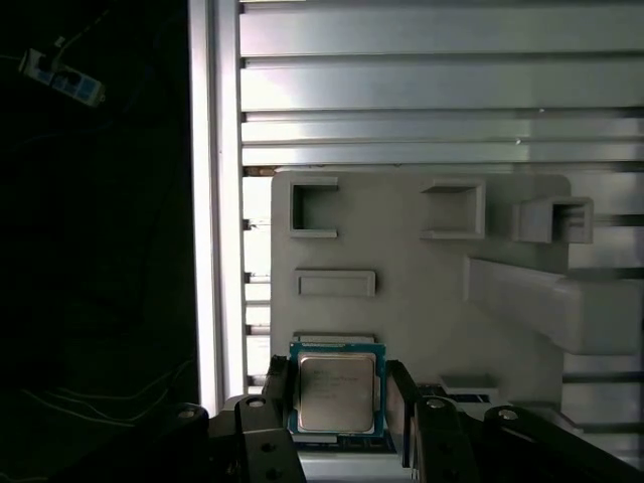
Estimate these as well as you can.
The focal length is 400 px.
Q1. Using depth, how far is pixel 160,260 from pixel 95,37 in inches?
A1. about 25.8 in

Q2. Using depth, how far is pixel 278,141 from pixel 416,388 in inches?
A2. about 8.5 in

Q3. Using depth, how far is pixel 609,30 from pixel 149,340 in inches?
A3. about 47.4 in

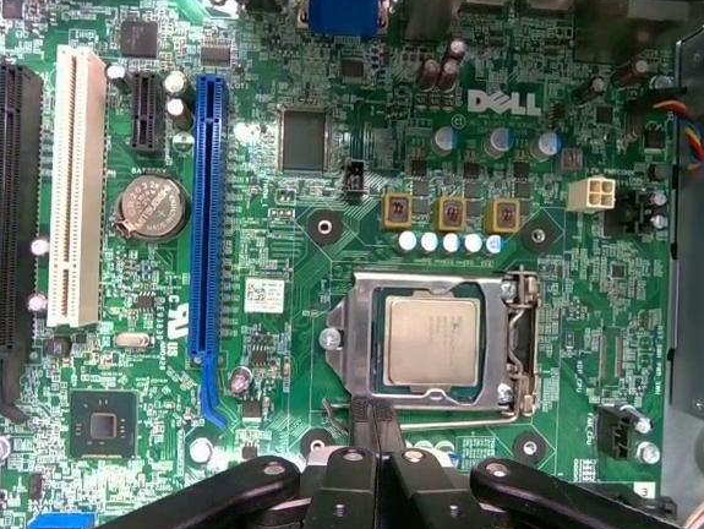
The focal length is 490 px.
Q4. Using depth, how far is pixel 241,410 from pixel 699,207 in inches?
A4. about 7.0 in

Q5. Using depth, how far is pixel 145,355 from pixel 560,173 in inches?
A5. about 6.2 in

Q6. Using depth, how far is pixel 661,157 from pixel 227,502 in inches?
A6. about 7.1 in

